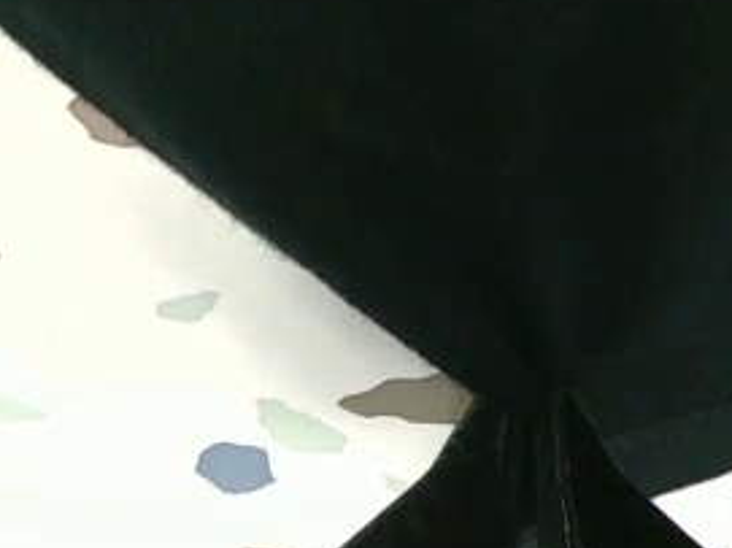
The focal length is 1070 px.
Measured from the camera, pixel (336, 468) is 0.17 meters away.
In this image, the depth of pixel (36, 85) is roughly 0.11 meters.
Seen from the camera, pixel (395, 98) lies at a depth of 0.11 meters.
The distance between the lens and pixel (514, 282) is 0.12 meters.
